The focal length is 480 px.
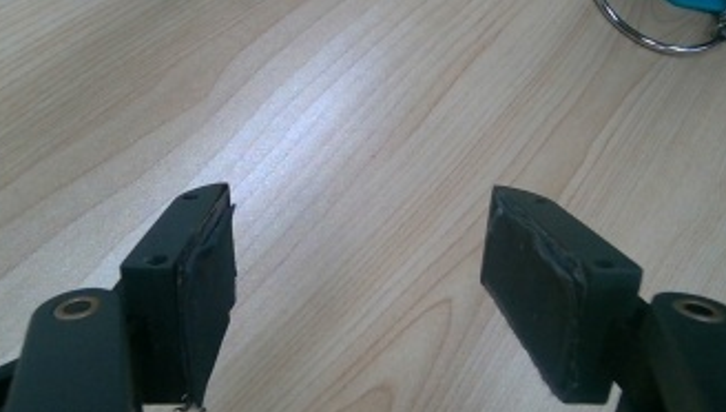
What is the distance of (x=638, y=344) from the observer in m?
0.077

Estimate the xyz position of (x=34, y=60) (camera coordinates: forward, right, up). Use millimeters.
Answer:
(174, -124, 55)

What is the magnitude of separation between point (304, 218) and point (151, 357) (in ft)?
0.344

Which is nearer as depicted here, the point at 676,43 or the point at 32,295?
the point at 32,295

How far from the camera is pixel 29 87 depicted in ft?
0.557

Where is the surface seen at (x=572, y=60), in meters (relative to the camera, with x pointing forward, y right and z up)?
(0.246, 0.102, 0.071)

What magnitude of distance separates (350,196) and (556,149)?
100 mm

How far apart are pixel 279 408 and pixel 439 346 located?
0.060 meters

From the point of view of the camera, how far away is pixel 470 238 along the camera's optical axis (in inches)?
7.59

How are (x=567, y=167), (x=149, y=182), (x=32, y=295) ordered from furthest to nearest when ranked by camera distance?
(x=567, y=167) → (x=149, y=182) → (x=32, y=295)

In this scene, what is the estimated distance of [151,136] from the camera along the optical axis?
175 millimetres

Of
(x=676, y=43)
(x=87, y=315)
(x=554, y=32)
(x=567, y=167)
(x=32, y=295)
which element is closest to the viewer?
(x=87, y=315)

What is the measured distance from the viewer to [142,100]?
0.588ft

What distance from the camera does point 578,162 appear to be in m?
0.222

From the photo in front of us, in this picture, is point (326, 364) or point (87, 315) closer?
point (87, 315)

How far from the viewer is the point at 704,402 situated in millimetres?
58

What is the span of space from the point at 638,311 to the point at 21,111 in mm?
195

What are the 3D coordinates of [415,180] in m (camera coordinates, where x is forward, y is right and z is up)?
(0.196, 0.020, 0.010)

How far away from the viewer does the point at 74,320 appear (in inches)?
2.66

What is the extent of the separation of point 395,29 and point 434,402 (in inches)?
6.29

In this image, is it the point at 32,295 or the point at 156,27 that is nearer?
the point at 32,295

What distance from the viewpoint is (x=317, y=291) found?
168mm

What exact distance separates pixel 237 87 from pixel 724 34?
265 mm
